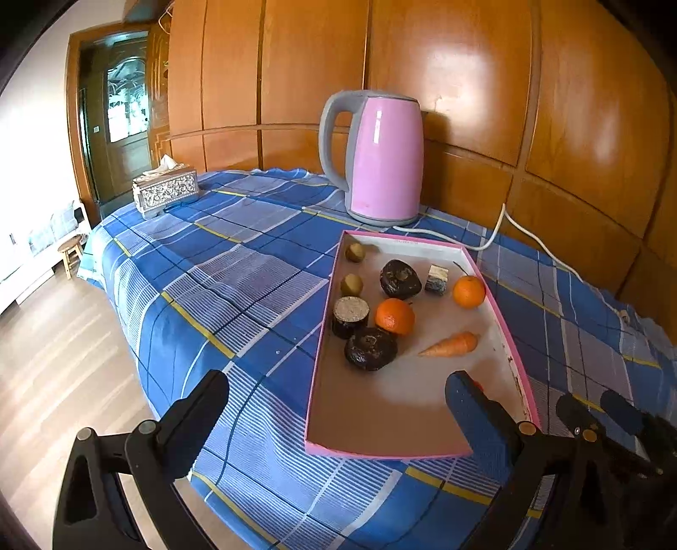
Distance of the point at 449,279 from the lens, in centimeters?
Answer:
32.9 cm
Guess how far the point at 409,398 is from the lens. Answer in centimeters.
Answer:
19.9 cm
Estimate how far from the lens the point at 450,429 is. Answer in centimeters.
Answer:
17.5 cm
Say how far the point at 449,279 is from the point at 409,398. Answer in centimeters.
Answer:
19.3 cm
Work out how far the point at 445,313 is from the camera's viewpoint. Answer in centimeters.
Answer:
27.9 cm
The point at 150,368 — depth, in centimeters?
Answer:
25.8 cm
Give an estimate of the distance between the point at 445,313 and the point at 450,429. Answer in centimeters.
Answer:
13.9 cm
